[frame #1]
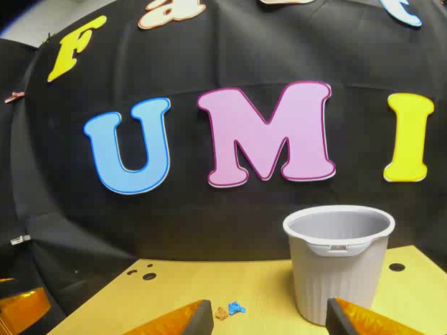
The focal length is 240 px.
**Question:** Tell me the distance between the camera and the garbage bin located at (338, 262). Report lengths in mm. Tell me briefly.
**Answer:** Roughly 308 mm.

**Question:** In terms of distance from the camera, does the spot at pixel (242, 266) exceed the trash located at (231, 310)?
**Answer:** yes

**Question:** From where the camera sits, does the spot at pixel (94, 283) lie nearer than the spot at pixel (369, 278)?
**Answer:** no

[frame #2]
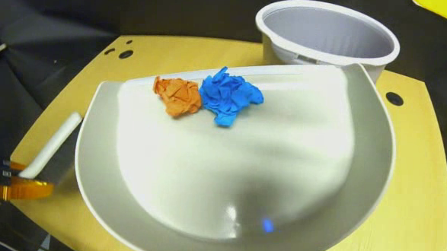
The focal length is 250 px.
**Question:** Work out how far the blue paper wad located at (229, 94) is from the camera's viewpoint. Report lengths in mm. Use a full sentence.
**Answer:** The camera is 161 mm from the blue paper wad located at (229, 94).

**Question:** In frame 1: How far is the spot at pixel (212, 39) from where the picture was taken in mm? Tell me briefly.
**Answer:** About 594 mm from the camera.

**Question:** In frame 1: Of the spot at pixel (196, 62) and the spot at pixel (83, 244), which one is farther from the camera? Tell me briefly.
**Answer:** The farther one is the spot at pixel (83, 244).

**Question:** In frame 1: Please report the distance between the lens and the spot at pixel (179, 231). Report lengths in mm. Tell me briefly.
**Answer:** Estimated at 714 mm.

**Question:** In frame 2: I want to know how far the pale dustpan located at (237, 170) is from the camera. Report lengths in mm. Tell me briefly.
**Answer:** It's 144 mm away.

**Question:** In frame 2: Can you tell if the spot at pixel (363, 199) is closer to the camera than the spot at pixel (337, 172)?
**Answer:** yes

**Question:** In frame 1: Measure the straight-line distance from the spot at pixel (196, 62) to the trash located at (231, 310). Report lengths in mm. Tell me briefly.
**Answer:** Straight line: 755 mm.

